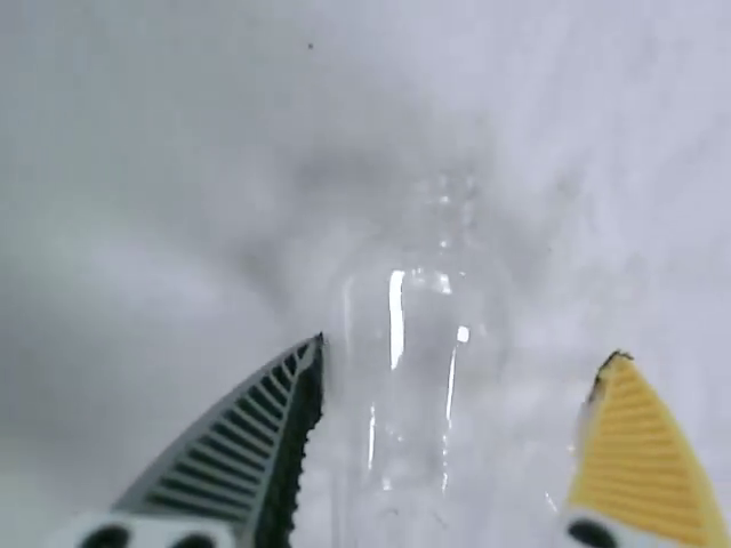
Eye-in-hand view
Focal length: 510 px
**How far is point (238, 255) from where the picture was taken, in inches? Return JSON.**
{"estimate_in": 5}

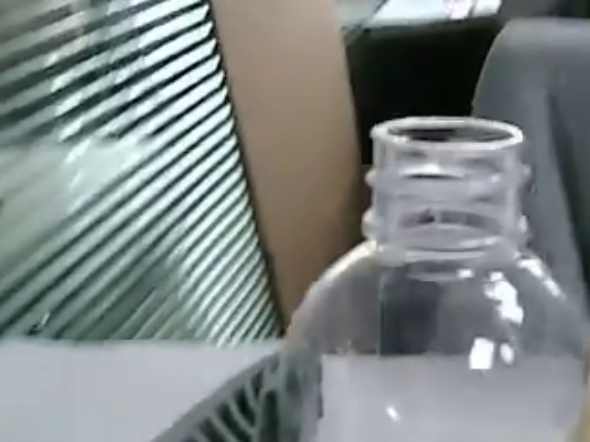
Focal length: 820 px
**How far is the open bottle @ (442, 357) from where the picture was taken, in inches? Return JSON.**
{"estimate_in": 4}

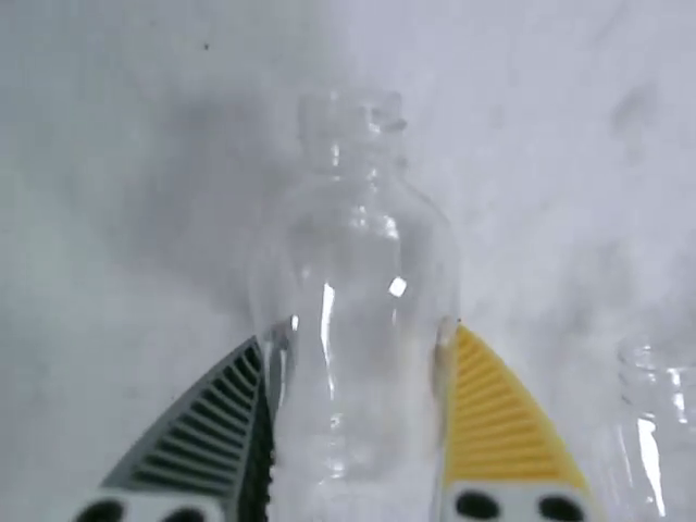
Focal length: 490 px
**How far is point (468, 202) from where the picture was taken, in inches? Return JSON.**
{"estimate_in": 5}

